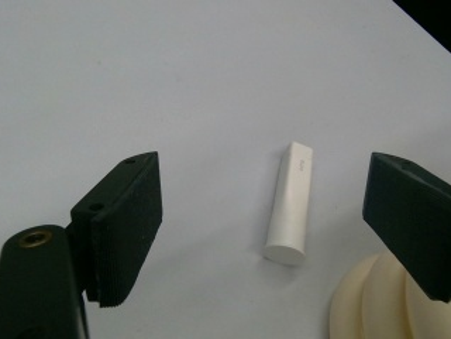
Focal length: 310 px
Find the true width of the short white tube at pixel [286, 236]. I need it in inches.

Approximately 0.9 in

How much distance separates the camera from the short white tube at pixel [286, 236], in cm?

Approximately 18.7 cm

